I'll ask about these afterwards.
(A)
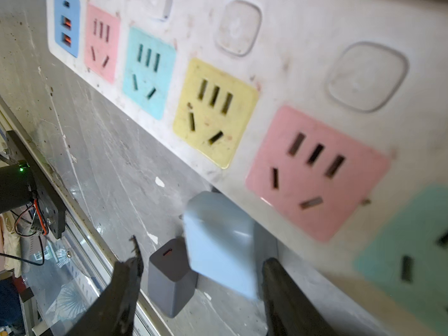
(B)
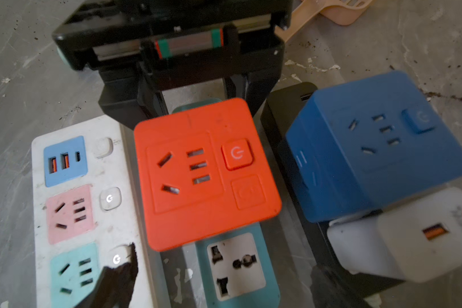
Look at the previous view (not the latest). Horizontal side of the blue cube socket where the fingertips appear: right
